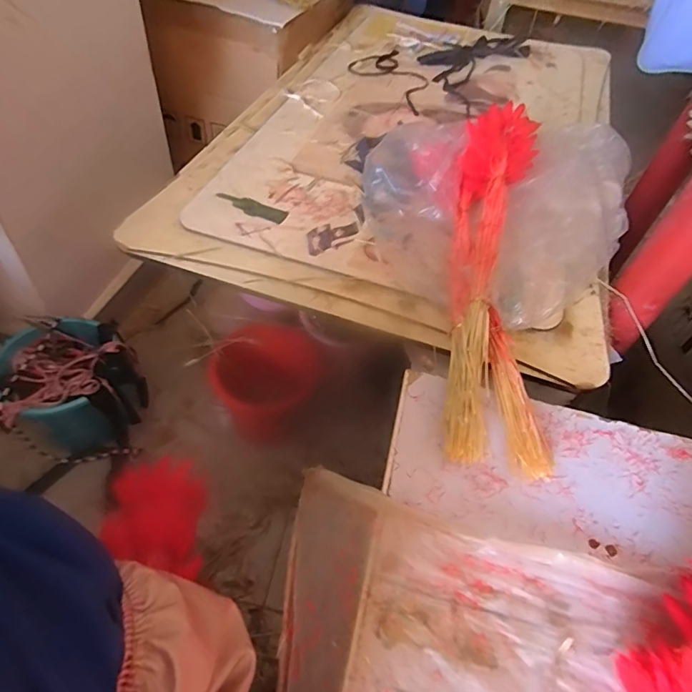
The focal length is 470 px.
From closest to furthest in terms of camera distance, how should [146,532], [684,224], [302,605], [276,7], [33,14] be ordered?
[302,605]
[146,532]
[684,224]
[33,14]
[276,7]

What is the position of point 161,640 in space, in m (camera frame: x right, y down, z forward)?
(-0.098, 0.158, 0.250)

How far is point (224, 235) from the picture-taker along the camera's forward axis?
0.711m

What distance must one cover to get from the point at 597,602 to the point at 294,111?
934mm

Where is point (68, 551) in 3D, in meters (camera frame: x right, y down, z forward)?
(-0.133, 0.099, 0.224)

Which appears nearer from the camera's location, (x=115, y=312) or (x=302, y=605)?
(x=302, y=605)

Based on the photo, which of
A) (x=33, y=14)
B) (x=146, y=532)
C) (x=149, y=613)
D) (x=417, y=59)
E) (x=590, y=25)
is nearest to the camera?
(x=149, y=613)

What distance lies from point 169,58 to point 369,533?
1.156m

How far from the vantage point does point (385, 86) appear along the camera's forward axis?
102.5 cm

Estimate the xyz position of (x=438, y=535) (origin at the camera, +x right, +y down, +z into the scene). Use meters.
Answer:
(0.082, 0.167, 0.412)

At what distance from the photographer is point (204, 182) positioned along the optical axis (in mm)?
791

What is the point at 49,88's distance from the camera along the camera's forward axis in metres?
0.805

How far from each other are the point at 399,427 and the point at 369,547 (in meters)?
0.129

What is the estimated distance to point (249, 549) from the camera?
840 mm

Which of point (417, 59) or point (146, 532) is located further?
point (417, 59)

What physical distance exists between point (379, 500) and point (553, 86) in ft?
3.467

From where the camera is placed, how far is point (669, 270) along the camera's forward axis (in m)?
0.606

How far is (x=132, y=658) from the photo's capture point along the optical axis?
0.791 feet

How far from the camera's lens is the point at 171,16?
101.8 centimetres

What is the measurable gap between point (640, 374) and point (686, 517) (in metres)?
0.758

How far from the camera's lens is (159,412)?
39.44 inches

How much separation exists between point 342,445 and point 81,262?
68.3 cm

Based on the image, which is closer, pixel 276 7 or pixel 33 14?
pixel 33 14
